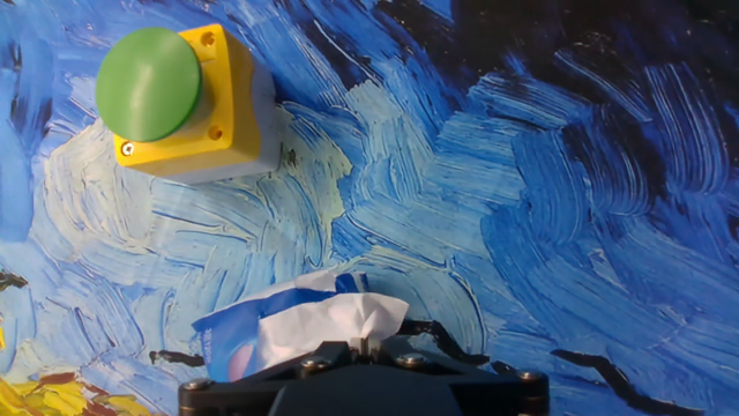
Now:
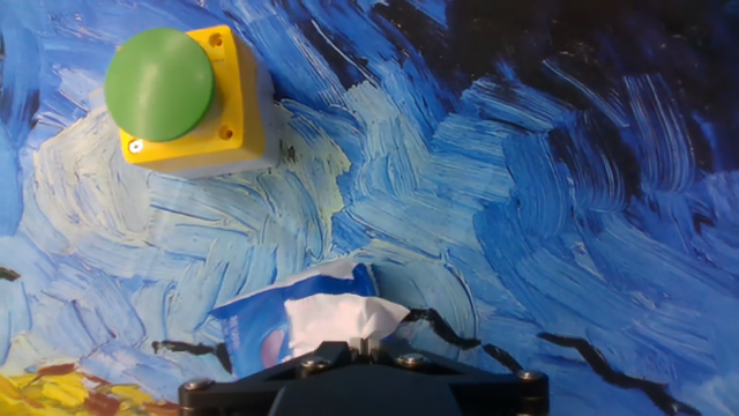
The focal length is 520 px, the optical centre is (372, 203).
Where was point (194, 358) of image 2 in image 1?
[190, 370]
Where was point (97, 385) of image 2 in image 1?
[95, 395]
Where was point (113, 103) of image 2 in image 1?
[104, 104]
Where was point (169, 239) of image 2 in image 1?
[169, 246]
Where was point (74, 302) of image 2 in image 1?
[77, 309]
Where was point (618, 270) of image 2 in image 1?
[642, 280]
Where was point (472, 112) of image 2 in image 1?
[480, 110]
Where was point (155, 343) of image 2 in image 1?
[152, 353]
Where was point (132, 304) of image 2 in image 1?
[131, 312]
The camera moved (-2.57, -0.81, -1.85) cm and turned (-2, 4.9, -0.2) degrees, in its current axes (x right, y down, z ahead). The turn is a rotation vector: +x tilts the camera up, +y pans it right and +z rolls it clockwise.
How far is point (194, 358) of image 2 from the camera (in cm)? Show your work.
In image 1: (190, 370)
Lens distortion: small
Without the rotation = (190, 370) rotated by (2, -4.9, 0.2) degrees = (140, 355)
Shift in x = 140 - 194 = -54 px
Pixels from centre = 140 - 372 = -232 px
Depth = (focal length * move right - pixels from centre * move ahead) / shift = (520 * (-2.57) - (-232) * (-1.85)) / (-54) = (-1336.4 - 429.2) / (-54) = -1765.6 / (-54) = 32.7 cm
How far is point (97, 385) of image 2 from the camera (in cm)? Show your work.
In image 1: (95, 395)
Lens distortion: small
Without the rotation = (95, 395) rotated by (2, -4.9, 0.2) degrees = (38, 383)
Shift in x = 38 - 97 = -59 px
Pixels from centre = 38 - 372 = -334 px
Depth = (focal length * move right - pixels from centre * move ahead) / shift = (520 * (-2.57) - (-334) * (-1.85)) / (-59) = (-1336.4 - 617.9) / (-59) = -1954.3 / (-59) = 33.1 cm
